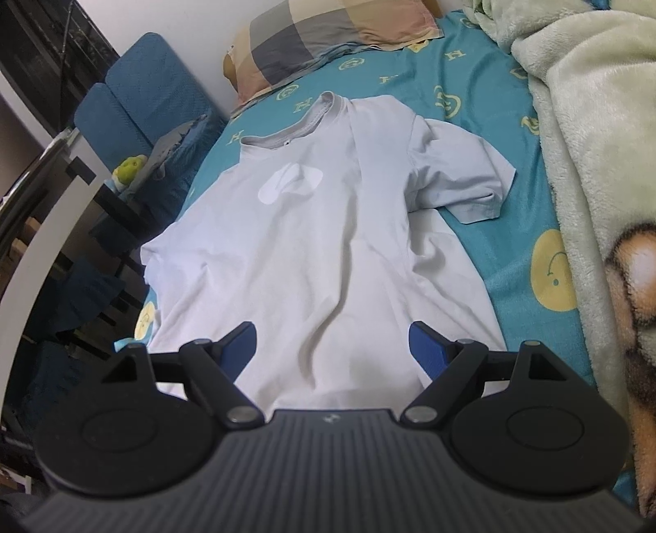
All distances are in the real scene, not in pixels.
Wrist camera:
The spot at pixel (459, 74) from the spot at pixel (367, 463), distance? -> 60.7 cm
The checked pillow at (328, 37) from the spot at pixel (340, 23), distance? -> 6.1 cm
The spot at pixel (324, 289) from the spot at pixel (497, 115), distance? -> 34.0 cm
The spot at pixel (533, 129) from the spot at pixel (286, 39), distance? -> 84.1 cm
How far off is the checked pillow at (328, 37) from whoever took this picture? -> 77.2 cm
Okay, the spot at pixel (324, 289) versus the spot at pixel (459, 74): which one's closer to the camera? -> The spot at pixel (324, 289)
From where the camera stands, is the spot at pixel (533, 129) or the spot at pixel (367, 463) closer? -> The spot at pixel (367, 463)
